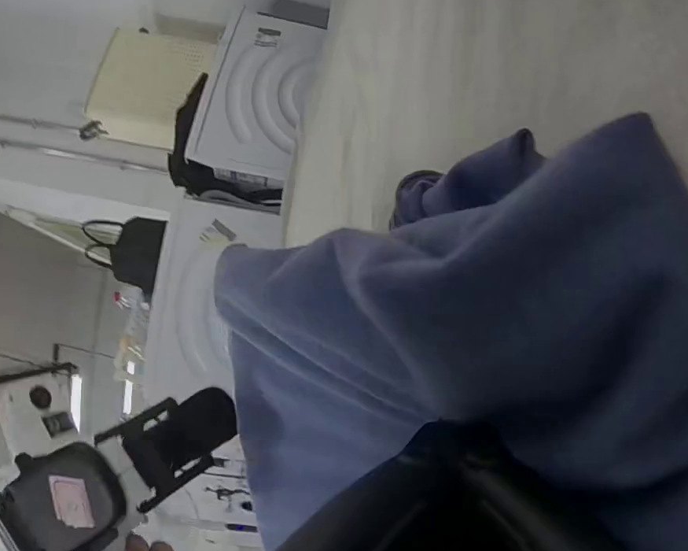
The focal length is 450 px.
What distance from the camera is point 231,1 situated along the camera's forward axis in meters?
1.431

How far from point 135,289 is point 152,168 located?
966mm

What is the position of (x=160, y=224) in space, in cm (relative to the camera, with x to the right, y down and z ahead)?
(-56.5, -14.2, 131.2)

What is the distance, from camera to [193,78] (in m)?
1.494

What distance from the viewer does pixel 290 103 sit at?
1.291m

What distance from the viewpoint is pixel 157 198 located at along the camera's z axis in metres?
2.047

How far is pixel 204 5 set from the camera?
1468mm

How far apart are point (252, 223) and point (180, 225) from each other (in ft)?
0.663

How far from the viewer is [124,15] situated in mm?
1561

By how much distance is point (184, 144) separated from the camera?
4.204 ft

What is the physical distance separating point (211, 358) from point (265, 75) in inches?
32.77

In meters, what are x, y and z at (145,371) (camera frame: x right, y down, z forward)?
(-0.537, 0.255, 1.129)

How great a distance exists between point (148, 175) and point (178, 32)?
27.17 inches

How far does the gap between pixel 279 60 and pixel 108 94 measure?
0.670m

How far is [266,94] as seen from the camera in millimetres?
1278

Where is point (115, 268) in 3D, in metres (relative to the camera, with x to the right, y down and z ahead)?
(-0.684, -0.011, 1.244)

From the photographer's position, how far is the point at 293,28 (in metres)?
1.329
